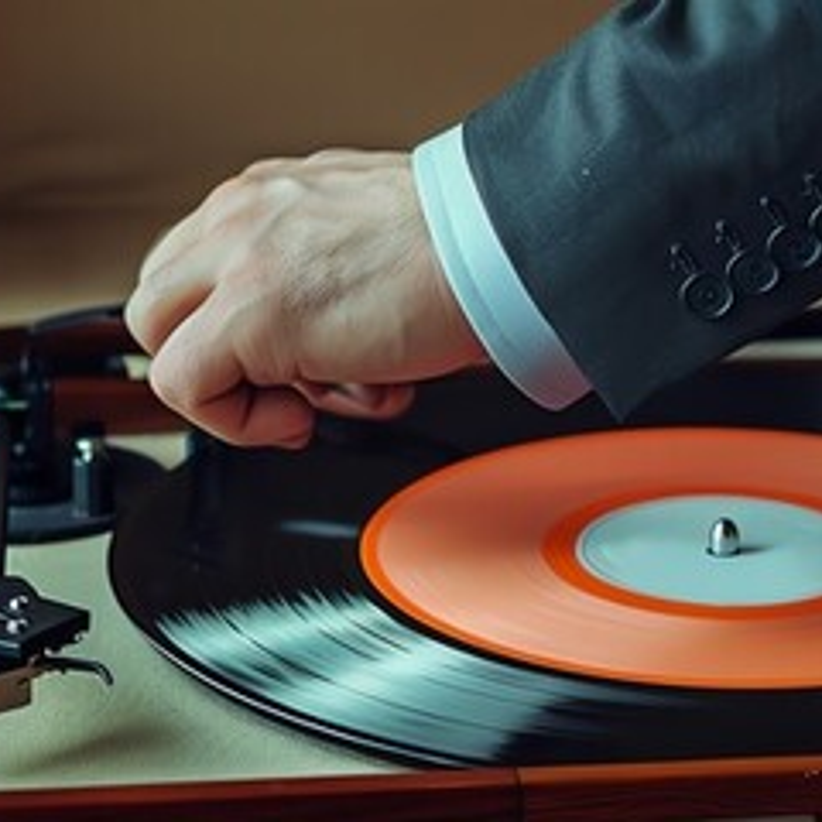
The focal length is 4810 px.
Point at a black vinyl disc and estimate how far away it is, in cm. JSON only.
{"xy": [481, 707], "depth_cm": 120.5}
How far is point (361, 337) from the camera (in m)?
1.24
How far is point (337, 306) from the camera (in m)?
1.24
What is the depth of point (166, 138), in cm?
155.0
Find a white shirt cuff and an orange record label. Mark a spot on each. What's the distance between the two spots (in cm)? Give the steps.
White shirt cuff: pixel (491, 279), depth ≈ 121.3 cm
Orange record label: pixel (738, 594), depth ≈ 131.0 cm
Difference in the image plane ≈ 10.1 cm
Depth difference = 131.0 − 121.3 = 9.7 cm
Distance = √(difference in the image plane² + depth difference²) = √(10.1² + 9.7²) = 14.0 cm
